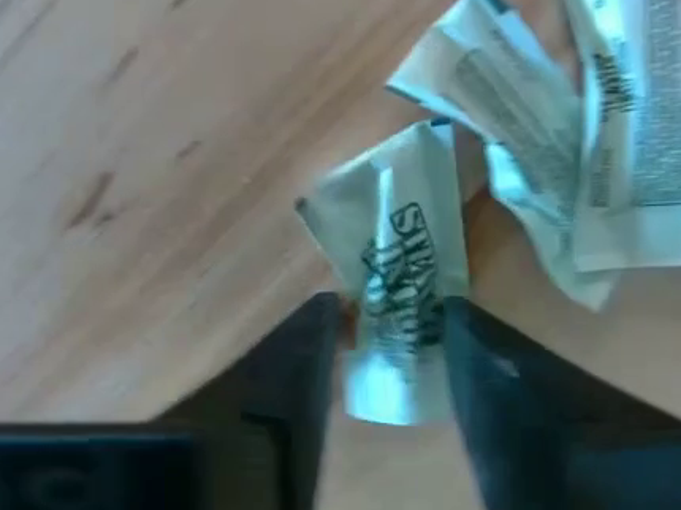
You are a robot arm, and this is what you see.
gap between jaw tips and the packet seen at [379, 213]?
3.3 centimeters

